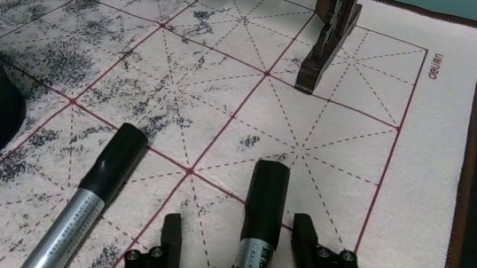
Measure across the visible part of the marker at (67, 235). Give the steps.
Real span ≈ 1.6 cm
Opposite edges: (52, 225), (79, 244)
Span in pixels = √((79 − 52)² + (244 − 225)²) = 33 px
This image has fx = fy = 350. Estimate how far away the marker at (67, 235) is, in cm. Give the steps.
Depth = focal length × real span / span in pixels = 350 × 1.6 / 33 = 17.0 cm
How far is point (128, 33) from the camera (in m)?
0.286
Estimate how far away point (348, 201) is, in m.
0.196
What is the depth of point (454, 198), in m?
0.198
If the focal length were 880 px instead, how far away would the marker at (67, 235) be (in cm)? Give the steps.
Depth = focal length × real span / span in pixels = 880 × 1.6 / 33 = 42.7 cm
